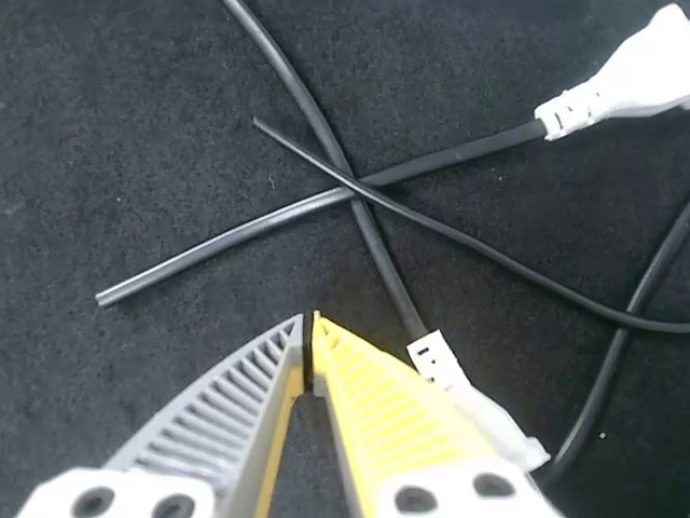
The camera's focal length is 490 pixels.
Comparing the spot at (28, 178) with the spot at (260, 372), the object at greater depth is the spot at (28, 178).
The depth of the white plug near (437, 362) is 0.130 m.
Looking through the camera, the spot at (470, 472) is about 0.074 m away.
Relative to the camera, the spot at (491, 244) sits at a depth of 0.133 m.
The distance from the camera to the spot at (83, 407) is 0.140 m.
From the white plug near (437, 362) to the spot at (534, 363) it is 0.025 m.
